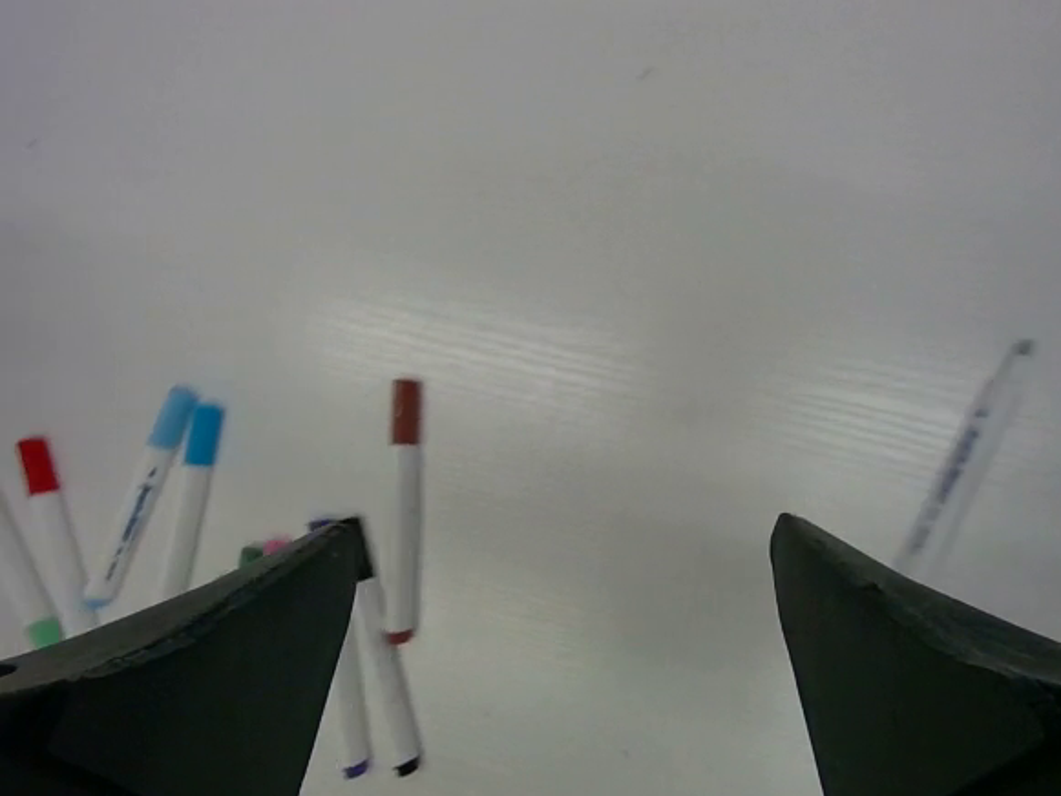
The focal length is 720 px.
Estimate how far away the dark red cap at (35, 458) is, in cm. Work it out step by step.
True size ≈ 2.9 cm
Edge pixels: (29, 437), (44, 491)
Size in the image = √((44 - 29)² + (491 - 437)²) = 56 px
Depth = focal length · true size / size in the image = 720 · 2.9 / 56 = 37.3 cm
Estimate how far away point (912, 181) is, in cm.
29.2
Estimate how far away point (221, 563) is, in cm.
35.1
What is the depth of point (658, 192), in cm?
31.1
